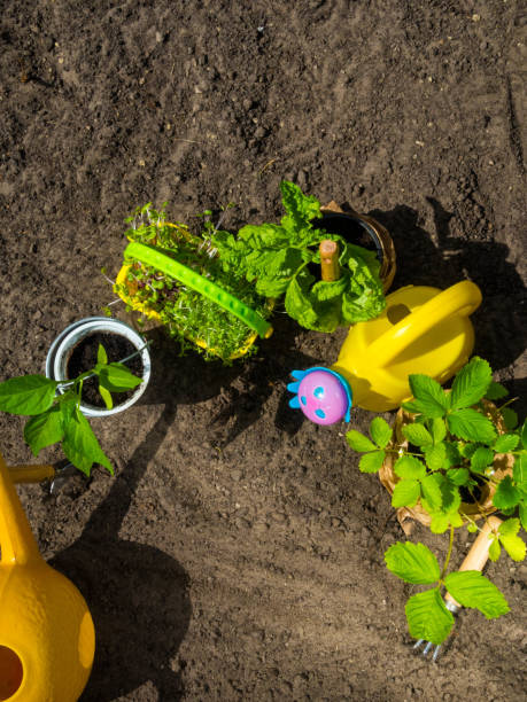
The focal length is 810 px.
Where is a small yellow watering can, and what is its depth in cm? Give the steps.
Position in the image: (393, 352)
Opposite edges: (303, 410), (480, 295)
Size in the image = sqrt((480 - 303)**2 + (410 - 295)**2) = 211 px
Physical size ~ 22.9 cm
Distance = focal length * physical size / size in the image = 810 * 22.9 / 211 = 87.9 cm
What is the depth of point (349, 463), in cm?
102.4
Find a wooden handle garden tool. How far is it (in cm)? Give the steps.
Position in the image: (467, 564)
Opposite edges: (424, 655), (495, 516)
Size in the image = sqrt((495 - 424)**2 + (655 - 516)**2) = 156 px
Physical size ~ 18.6 cm
Distance = focal length * physical size / size in the image = 810 * 18.6 / 156 = 96.6 cm
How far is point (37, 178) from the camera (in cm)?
106.0
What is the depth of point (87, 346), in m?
0.964
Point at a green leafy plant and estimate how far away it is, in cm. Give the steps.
Position in the image: (294, 262)
Opposite edges: (216, 232), (379, 312)
Size in the image = sqrt((379 - 216)**2 + (312 - 232)**2) = 182 px
Physical size ~ 18.4 cm
Distance = focal length * physical size / size in the image = 810 * 18.4 / 182 = 81.9 cm
